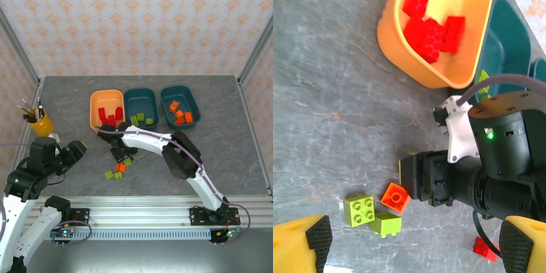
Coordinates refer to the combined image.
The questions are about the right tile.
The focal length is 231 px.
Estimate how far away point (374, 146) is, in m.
0.32
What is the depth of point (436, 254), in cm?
39.7
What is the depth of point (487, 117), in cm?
17.4
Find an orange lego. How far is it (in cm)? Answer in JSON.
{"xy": [396, 197], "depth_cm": 32.4}
